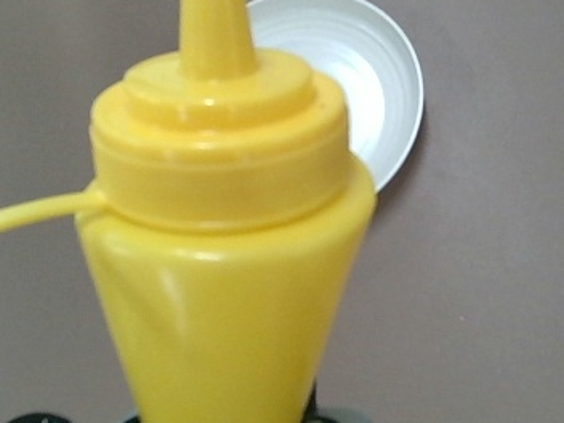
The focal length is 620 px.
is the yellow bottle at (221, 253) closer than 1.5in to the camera No.
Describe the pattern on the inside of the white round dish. Faint concentric rings
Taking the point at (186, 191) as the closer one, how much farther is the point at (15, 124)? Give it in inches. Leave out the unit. 18.9
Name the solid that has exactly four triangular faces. A tetrahedron
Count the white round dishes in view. Just one
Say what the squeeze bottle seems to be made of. It seems to be made of plastic.
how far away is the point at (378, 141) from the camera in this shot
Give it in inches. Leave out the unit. 17.5
